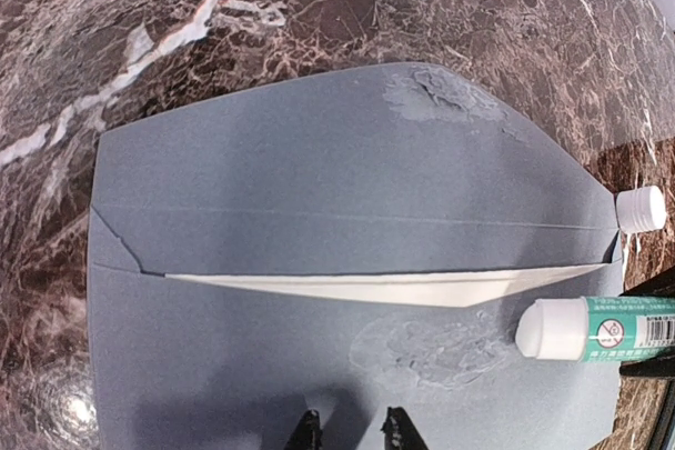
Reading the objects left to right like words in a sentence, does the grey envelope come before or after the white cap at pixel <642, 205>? before
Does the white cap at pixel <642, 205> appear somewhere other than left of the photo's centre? yes
